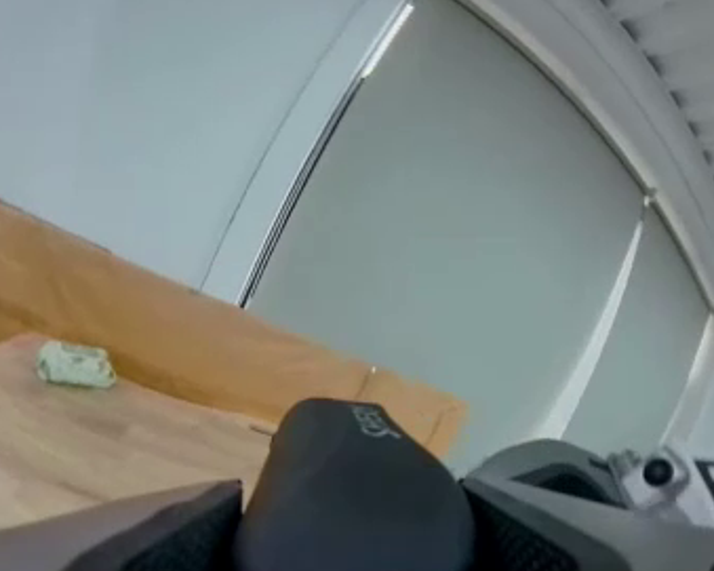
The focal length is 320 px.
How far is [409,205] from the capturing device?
44.75 inches

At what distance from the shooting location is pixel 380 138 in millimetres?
1090

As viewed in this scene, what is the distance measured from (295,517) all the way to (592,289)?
1949mm

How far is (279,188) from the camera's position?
0.83 m

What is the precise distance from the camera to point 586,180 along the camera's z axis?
1480 millimetres

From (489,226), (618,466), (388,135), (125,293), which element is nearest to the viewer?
(618,466)

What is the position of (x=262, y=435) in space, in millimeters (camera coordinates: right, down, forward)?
(-241, 376, 726)

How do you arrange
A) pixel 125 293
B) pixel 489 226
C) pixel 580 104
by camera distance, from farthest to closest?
pixel 580 104
pixel 489 226
pixel 125 293

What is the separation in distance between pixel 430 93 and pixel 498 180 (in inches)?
17.39

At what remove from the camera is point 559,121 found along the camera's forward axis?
1.40 meters

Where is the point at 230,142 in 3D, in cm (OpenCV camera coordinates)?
(-33.0, -38.8, 79.1)

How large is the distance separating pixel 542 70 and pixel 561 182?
0.59 metres

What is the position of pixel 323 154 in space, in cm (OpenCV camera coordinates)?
(-10.8, -43.3, 102.5)

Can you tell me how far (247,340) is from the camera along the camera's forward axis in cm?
77.7

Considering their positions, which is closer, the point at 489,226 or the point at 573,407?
the point at 489,226

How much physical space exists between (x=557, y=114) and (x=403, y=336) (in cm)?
137.9

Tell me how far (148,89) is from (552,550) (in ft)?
3.57

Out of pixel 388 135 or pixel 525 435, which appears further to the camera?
pixel 525 435

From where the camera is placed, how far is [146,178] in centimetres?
72.6

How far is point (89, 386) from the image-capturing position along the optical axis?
1.718 feet

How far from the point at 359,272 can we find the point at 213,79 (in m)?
0.73

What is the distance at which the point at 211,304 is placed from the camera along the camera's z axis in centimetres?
74.5

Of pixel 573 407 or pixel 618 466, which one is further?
pixel 573 407
